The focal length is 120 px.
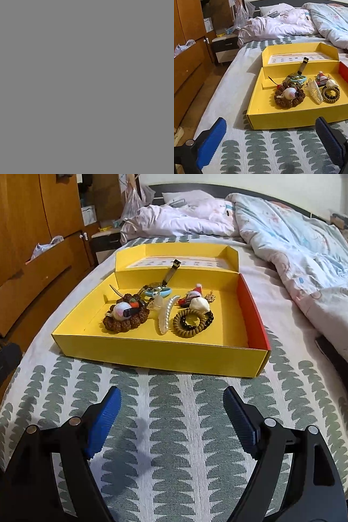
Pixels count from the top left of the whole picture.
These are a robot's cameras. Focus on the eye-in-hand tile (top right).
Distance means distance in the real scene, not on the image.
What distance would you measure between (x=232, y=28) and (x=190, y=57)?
86.7 centimetres

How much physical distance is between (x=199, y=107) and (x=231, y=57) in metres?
0.863

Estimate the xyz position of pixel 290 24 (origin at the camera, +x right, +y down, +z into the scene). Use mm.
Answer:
(270, -588, 979)

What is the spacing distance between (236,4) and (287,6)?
2.051ft

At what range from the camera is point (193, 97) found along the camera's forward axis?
1024 mm

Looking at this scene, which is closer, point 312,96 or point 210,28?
point 312,96

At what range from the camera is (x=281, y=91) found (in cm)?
35.7

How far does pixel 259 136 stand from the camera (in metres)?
0.271

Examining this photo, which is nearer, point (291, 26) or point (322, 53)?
point (322, 53)

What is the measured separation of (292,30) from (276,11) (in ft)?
1.465

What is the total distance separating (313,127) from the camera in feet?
0.871

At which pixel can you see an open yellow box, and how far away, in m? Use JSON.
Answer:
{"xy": [302, 117], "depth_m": 0.240}

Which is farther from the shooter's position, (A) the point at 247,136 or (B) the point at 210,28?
(B) the point at 210,28

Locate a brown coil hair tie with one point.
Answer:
(331, 93)

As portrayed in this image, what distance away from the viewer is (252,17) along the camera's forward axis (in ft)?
4.748

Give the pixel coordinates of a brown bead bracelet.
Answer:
[289,103]

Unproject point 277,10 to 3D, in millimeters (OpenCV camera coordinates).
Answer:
(172, -870, 1138)

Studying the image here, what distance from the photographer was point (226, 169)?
20.4 centimetres

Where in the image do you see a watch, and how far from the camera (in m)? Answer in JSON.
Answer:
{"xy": [297, 74], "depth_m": 0.427}

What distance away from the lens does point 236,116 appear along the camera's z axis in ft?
1.090

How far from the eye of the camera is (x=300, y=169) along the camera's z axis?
187 mm
